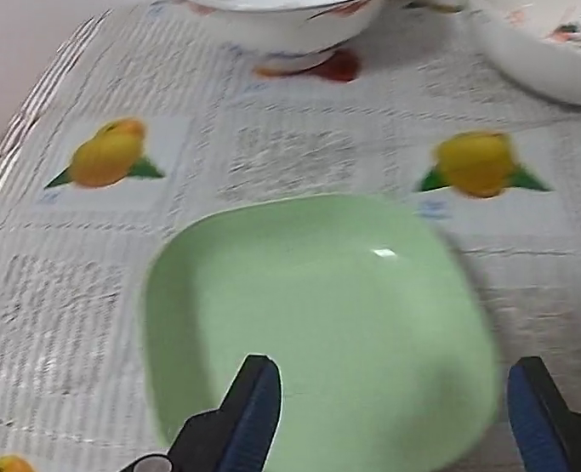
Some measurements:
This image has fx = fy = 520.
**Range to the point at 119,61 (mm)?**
about 412 mm

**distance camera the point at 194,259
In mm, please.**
about 247 mm

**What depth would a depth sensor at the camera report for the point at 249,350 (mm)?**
about 234 mm

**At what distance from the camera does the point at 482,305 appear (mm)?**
about 254 mm

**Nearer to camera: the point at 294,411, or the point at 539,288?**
the point at 294,411

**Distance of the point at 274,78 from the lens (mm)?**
about 383 mm

